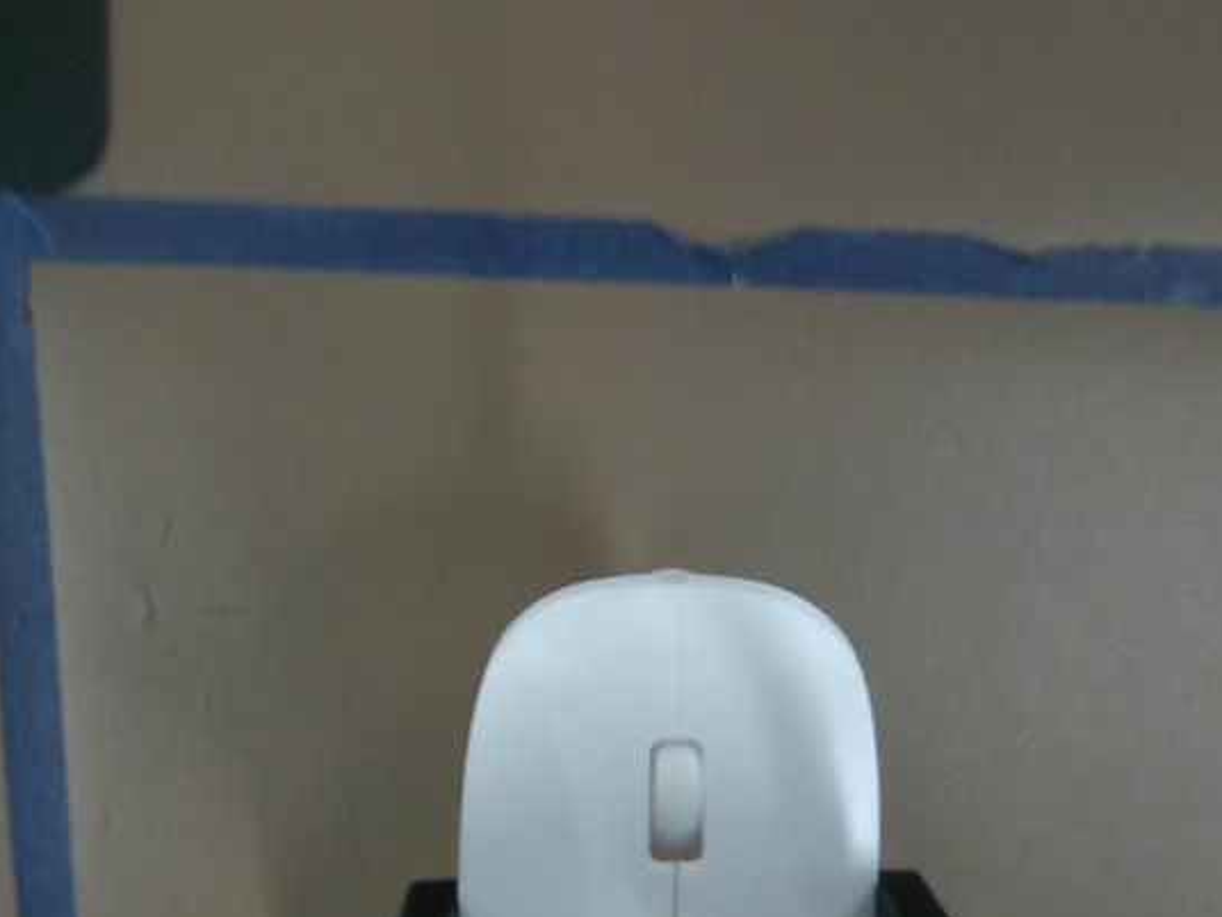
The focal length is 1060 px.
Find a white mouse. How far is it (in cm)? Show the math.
Pixel: (666, 867)
Opposite edges: (461, 833), (876, 833)
Apparent size = 876 − 461 = 415 px
True size ≈ 5.7 cm
Distance = focal length × true size / apparent size = 1060 × 5.7 / 415 = 14.6 cm
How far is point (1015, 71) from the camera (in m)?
0.173
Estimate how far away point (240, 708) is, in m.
0.184
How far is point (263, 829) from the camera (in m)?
0.189
